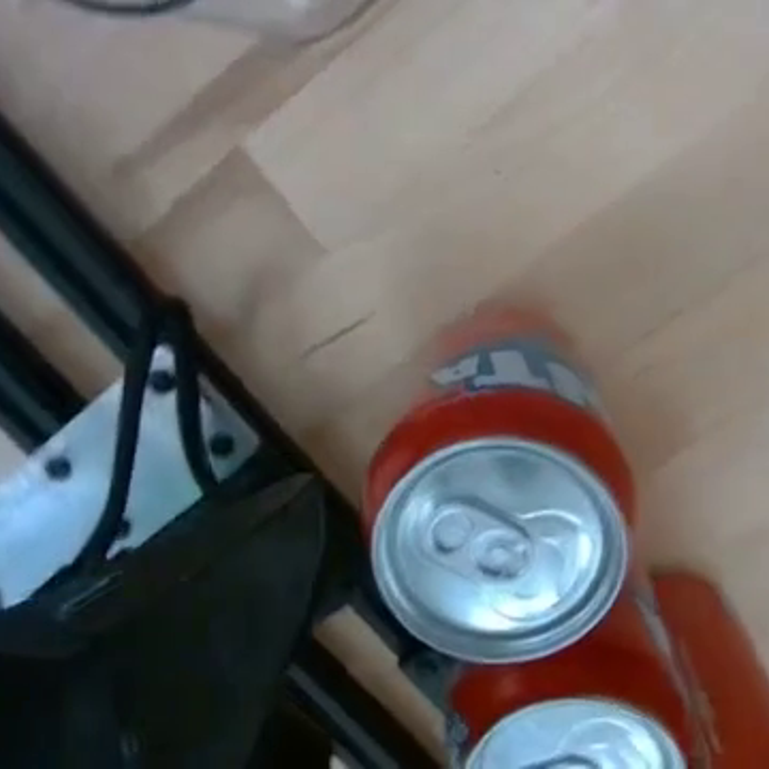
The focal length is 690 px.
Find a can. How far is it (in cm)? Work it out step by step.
Pixel: (498, 490)
Edge pixels: (372, 548), (613, 438)
Apparent span = √((613 − 372)² + (548 − 438)²) = 265 px
Real span ≈ 5.7 cm
Distance from the camera = focal length × real span / apparent span = 690 × 5.7 / 265 = 14.8 cm
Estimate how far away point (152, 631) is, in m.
0.07
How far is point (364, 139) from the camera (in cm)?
24.3
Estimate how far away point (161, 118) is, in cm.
24.1
